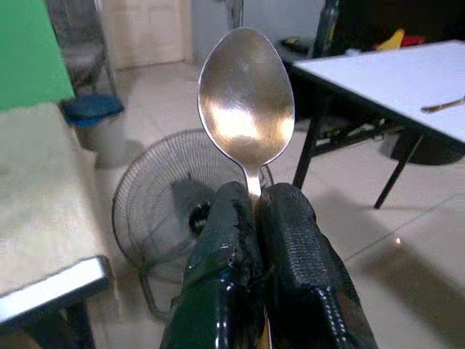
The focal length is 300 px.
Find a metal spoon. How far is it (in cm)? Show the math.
Pixel: (246, 108)
Edges: (212, 48), (281, 153)
Size in pixels = √((281 − 212)² + (153 − 48)²) = 126 px
Real size ≈ 4.9 cm
Distance = focal length × real size ÷ size in pixels = 300 × 4.9 ÷ 126 = 11.7 cm
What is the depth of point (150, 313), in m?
0.871
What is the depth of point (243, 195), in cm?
8.4
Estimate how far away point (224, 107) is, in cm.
11.4
